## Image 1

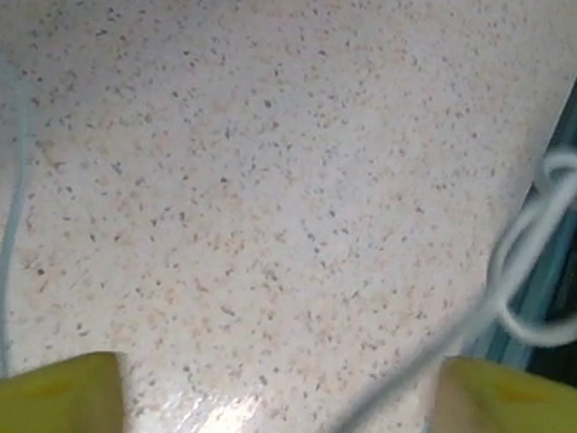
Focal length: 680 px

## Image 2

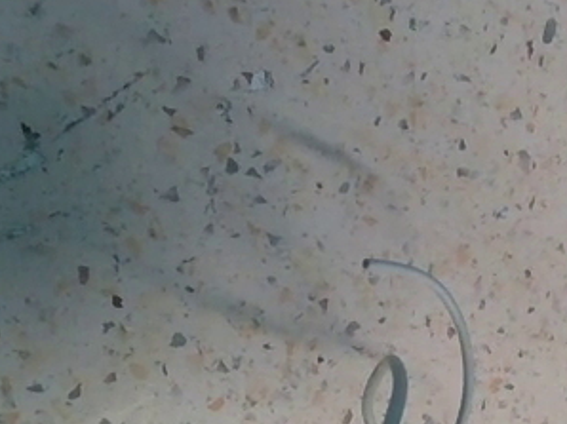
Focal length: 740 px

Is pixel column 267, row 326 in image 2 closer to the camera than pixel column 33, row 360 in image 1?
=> Yes
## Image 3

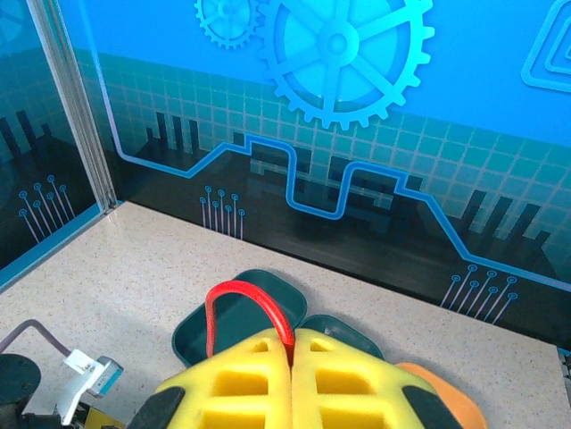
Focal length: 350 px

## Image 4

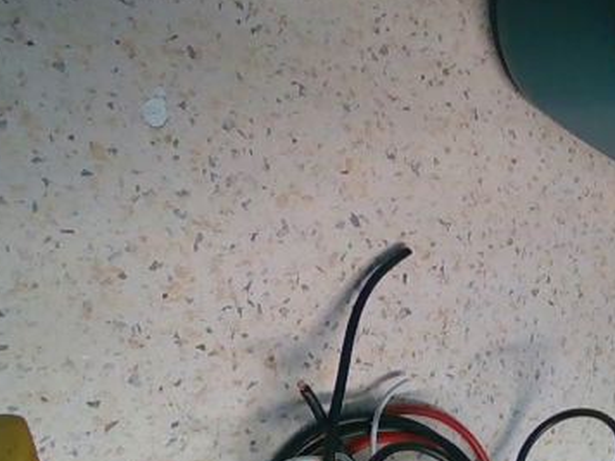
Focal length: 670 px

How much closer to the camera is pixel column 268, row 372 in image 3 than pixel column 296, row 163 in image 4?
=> 13.5 cm
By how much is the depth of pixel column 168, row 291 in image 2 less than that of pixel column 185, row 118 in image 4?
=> 5.4 cm
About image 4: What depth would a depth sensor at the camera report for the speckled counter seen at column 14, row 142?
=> Around 16.2 cm
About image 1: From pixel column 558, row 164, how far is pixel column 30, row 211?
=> Around 34.0 cm
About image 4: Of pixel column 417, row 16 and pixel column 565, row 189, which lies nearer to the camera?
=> Pixel column 417, row 16
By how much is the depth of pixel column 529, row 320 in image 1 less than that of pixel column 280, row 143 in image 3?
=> 33.0 cm
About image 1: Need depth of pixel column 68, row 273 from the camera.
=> Around 22.9 cm
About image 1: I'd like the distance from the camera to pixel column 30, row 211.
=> Around 22.5 cm
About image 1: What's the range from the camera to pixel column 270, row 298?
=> Around 27.8 cm
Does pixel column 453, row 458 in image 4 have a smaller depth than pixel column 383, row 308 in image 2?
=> No
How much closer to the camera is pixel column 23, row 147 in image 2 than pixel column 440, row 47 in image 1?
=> 27.6 cm
